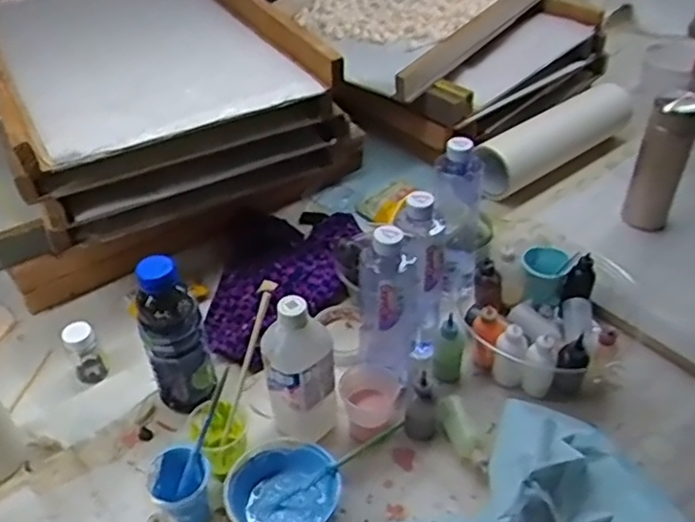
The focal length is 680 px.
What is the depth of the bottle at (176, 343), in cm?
78.8
